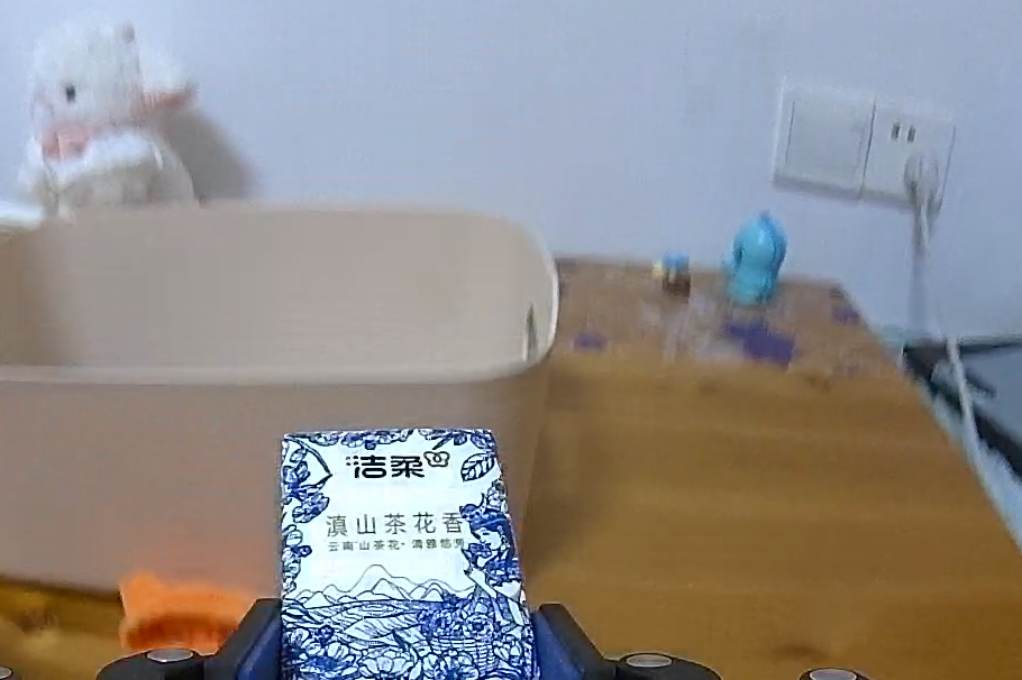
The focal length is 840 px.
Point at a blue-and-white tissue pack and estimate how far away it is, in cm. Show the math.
Pixel: (404, 570)
Edges: (280, 566), (517, 552)
Apparent size = sqrt((517 - 280)^2 + (566 - 552)^2) = 237 px
Real size: about 4.1 cm
Distance = focal length * real size / apparent size = 840 * 4.1 / 237 = 14.5 cm
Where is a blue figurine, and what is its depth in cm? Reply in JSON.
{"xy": [756, 258], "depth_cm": 63.9}
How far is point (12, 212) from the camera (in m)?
0.56
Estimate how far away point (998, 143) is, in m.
0.62
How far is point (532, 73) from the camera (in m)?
0.67
